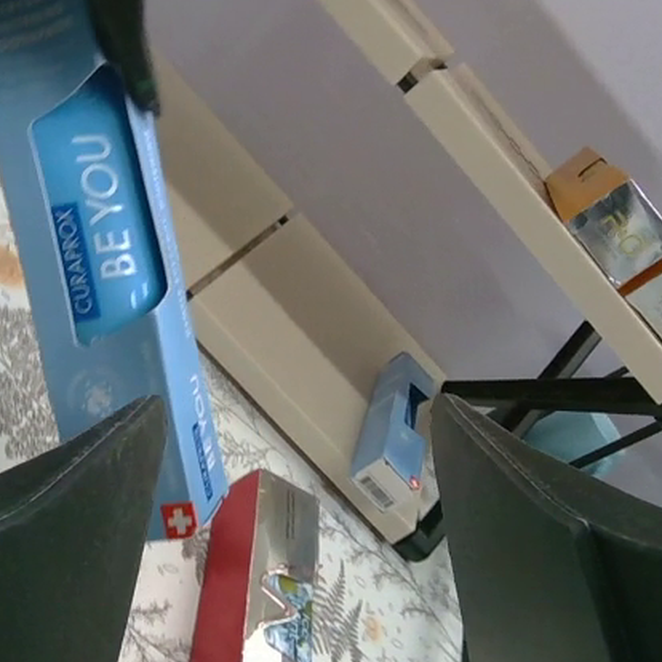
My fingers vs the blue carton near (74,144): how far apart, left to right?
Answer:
About 6.0 cm to the left, I think.
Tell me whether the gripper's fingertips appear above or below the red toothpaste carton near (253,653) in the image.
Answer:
The gripper's fingertips appear above the red toothpaste carton near (253,653) in the image.
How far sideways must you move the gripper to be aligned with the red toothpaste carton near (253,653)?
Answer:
Probably 2.0 cm to the left.
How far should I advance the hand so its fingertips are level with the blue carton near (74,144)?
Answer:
That'd be 6.5 cm.
